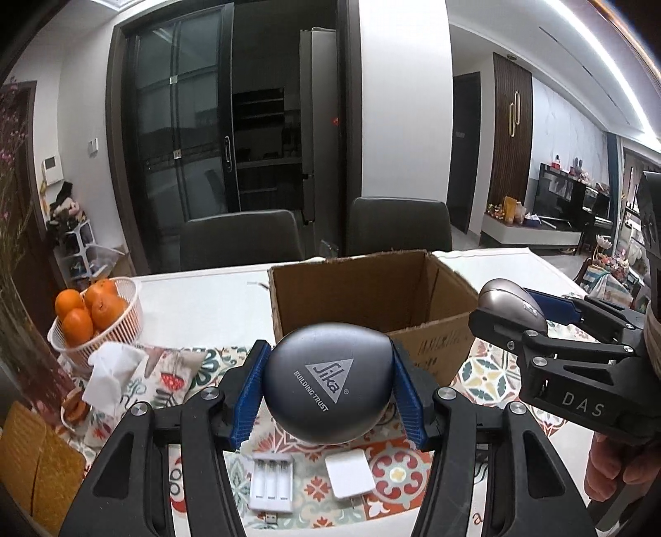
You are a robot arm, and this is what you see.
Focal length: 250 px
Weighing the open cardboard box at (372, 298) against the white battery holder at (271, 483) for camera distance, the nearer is the white battery holder.
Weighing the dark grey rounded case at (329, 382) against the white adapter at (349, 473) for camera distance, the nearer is the dark grey rounded case.
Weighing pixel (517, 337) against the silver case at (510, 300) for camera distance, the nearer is pixel (517, 337).
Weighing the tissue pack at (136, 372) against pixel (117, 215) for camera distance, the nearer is the tissue pack at (136, 372).
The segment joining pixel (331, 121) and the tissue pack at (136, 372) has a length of 157 cm.
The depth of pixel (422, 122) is 120 cm.
